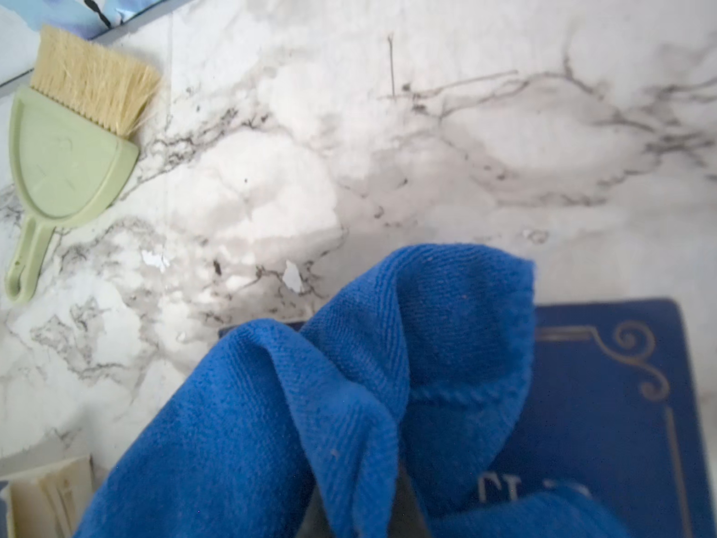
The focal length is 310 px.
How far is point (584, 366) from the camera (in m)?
0.09
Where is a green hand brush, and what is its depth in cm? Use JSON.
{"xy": [76, 110], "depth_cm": 18.0}
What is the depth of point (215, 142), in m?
0.15
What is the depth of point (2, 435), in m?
0.20
